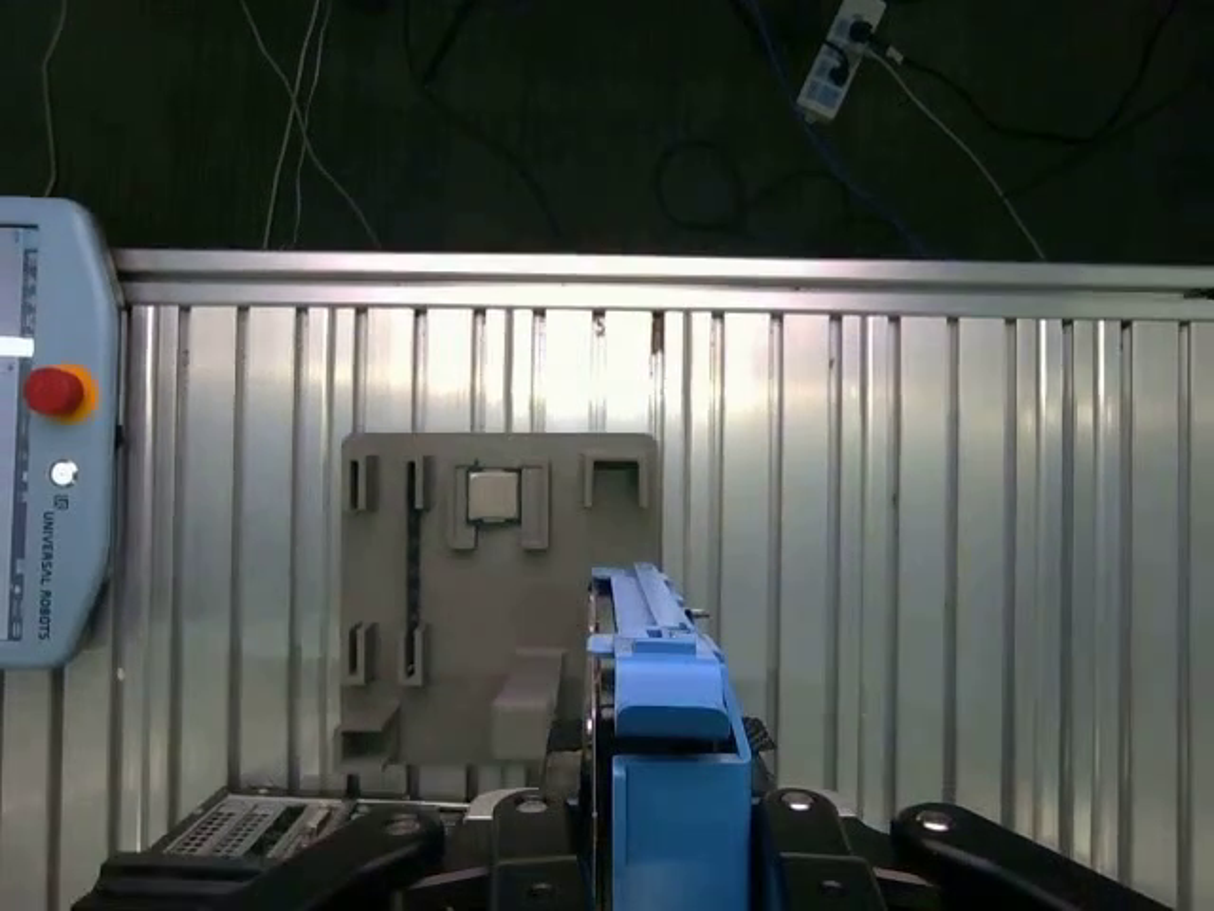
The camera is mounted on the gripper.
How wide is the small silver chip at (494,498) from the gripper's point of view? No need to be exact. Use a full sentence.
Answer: Width-wise, the small silver chip at (494,498) comes in at 3 cm.
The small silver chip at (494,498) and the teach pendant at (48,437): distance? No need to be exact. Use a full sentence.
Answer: The distance separating the small silver chip at (494,498) and the teach pendant at (48,437) is roughly 28 cm.
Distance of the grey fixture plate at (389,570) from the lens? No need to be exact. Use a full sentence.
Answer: The grey fixture plate at (389,570) sits 49 cm from the camera.
